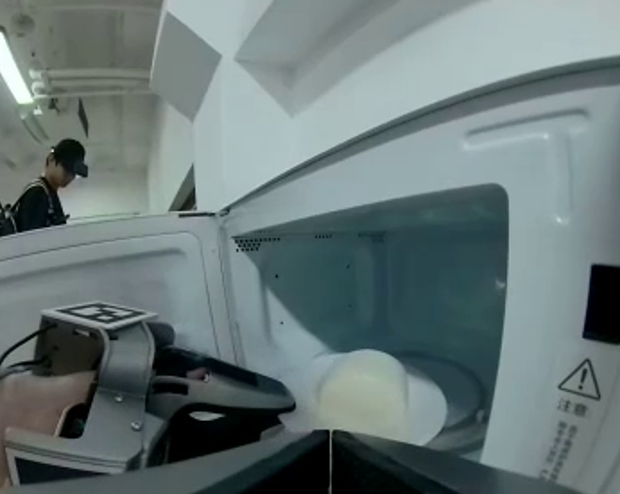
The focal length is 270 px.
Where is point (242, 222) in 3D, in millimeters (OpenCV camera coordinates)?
(-64, -24, 261)

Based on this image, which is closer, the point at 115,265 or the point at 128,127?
the point at 115,265

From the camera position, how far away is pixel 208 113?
77.1 cm

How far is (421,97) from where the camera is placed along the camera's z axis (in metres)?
0.40

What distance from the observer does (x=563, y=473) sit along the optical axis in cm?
4.4

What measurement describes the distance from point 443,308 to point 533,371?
290mm

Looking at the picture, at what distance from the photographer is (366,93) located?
0.50m

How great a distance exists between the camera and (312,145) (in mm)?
659

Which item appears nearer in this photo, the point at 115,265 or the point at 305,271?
the point at 115,265

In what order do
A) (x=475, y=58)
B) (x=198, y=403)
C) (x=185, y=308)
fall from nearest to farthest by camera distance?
1. (x=198, y=403)
2. (x=185, y=308)
3. (x=475, y=58)

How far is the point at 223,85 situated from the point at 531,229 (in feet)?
2.54

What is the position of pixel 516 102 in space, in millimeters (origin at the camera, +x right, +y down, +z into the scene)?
(61, -47, 66)

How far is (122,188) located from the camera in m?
4.63

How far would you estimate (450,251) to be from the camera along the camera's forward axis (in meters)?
0.32

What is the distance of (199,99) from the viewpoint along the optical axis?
0.85m

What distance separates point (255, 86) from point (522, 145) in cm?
76.7

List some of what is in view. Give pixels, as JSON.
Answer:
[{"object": "plate", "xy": [434, 412]}]

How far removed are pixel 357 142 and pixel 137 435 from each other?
7.00 inches
